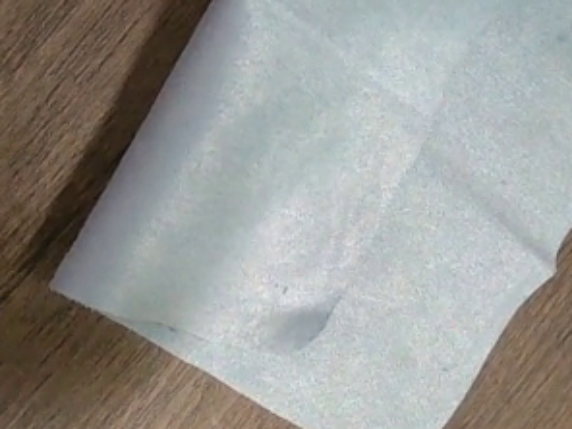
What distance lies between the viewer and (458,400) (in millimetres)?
146

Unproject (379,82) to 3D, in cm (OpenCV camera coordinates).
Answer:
(1.6, -2.2, 12.9)

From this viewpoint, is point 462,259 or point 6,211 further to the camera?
point 462,259

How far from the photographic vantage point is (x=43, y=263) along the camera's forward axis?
11.3cm

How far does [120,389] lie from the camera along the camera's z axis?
0.395 ft

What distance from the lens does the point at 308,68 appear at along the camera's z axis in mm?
123

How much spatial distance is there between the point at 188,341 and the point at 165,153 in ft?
0.10

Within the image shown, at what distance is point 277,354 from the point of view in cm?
12.8

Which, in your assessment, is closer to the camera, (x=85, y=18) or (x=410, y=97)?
(x=85, y=18)

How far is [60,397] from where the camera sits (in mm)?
117

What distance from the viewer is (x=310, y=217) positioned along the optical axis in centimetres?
12.7

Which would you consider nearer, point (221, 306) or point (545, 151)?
point (221, 306)

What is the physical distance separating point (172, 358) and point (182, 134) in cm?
3.7

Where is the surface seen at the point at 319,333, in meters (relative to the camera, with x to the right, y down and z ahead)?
(0.006, 0.021, 0.131)

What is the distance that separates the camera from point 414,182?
0.14 metres

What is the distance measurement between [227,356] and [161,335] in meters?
0.01

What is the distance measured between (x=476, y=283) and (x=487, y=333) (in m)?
0.01

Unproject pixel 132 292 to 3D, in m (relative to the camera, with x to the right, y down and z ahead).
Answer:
(-0.024, 0.012, 0.116)

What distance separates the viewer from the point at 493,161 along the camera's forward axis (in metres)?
0.14
